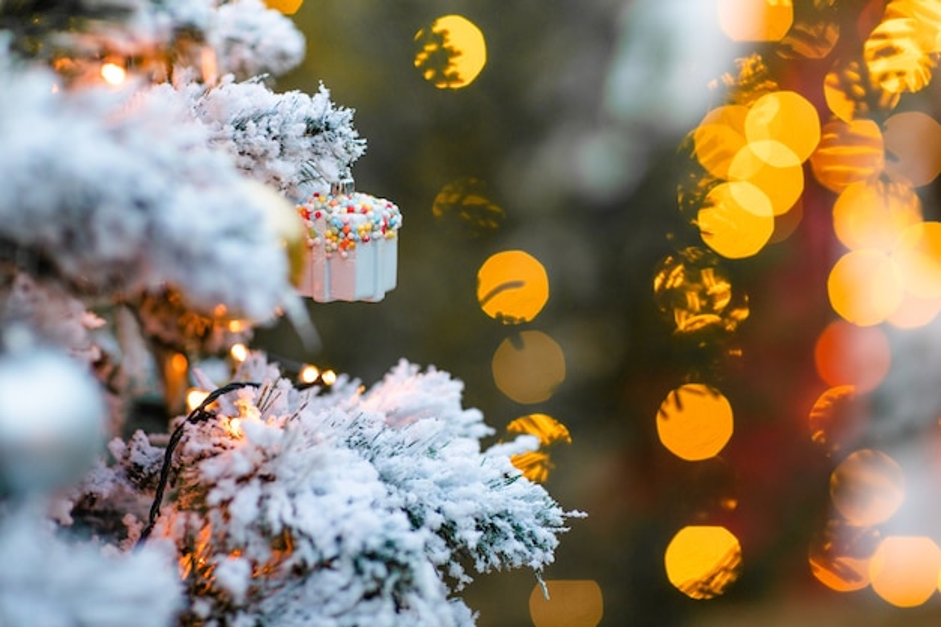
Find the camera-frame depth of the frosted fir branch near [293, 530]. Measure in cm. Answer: The camera is 61.6 cm from the frosted fir branch near [293, 530].
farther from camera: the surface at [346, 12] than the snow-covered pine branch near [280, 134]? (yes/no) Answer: yes
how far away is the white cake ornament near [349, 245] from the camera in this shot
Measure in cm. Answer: 72.4 cm from the camera.
